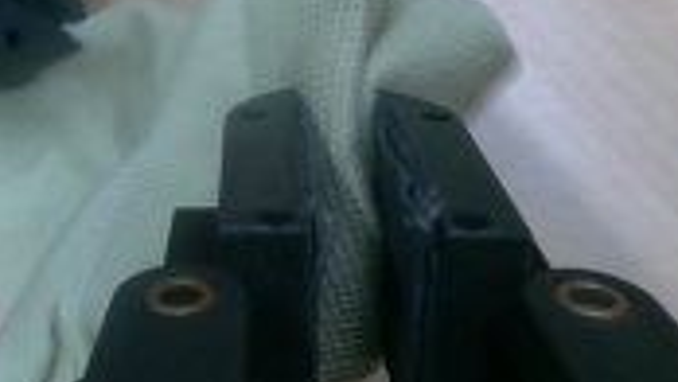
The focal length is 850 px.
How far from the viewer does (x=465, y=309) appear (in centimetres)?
7.5

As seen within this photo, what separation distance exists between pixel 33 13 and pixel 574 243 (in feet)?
0.33

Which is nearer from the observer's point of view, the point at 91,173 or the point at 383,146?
the point at 383,146

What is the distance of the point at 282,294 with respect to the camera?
0.241ft

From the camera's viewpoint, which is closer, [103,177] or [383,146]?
[383,146]

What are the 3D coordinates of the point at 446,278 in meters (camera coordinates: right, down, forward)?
(0.009, 0.007, 0.074)

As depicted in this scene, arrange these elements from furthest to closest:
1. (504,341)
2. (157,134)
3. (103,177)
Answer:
(103,177) → (157,134) → (504,341)

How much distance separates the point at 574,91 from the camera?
0.515 ft

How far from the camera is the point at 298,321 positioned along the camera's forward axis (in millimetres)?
74

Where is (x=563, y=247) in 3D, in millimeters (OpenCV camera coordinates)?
(37, 9, 148)

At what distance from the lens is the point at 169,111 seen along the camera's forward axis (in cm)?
11.4

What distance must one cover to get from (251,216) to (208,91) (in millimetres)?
43

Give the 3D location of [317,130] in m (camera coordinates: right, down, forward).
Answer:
(-0.003, -0.007, 0.099)

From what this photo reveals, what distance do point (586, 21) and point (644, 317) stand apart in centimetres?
10.4

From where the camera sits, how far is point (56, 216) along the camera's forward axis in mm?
133

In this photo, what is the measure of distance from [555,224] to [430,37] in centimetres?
4.7

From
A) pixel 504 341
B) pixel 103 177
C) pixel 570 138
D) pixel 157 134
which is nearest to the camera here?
pixel 504 341

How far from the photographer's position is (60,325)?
4.30 inches

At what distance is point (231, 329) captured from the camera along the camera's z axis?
6.3 cm

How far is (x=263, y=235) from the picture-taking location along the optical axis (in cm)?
7.2

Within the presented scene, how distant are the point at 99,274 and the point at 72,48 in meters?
0.05

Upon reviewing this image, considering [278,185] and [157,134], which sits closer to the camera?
[278,185]
